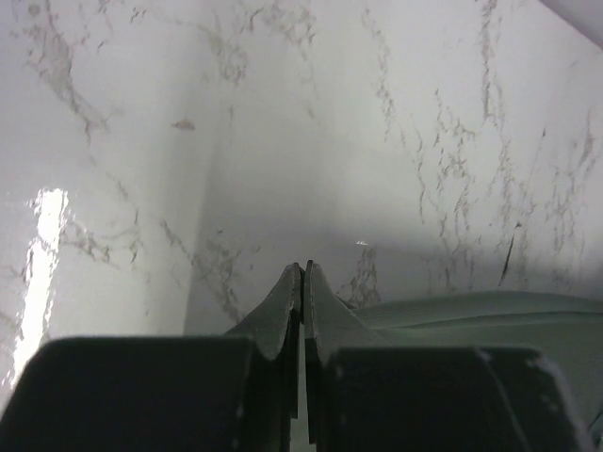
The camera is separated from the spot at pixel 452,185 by 29.0 cm.
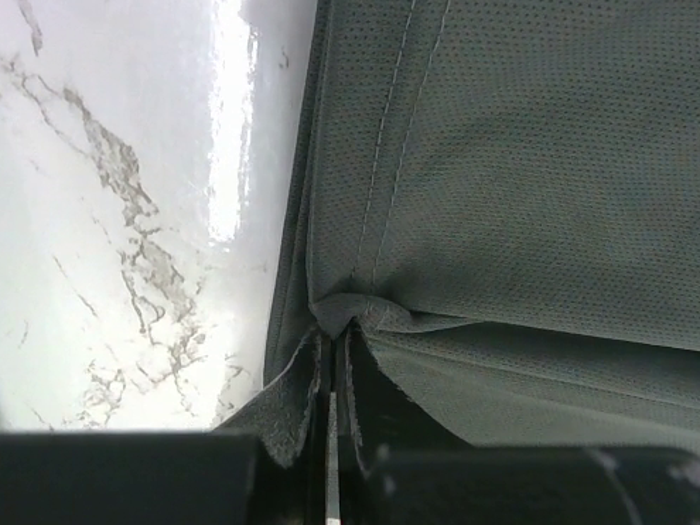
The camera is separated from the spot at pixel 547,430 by 17.8 cm.
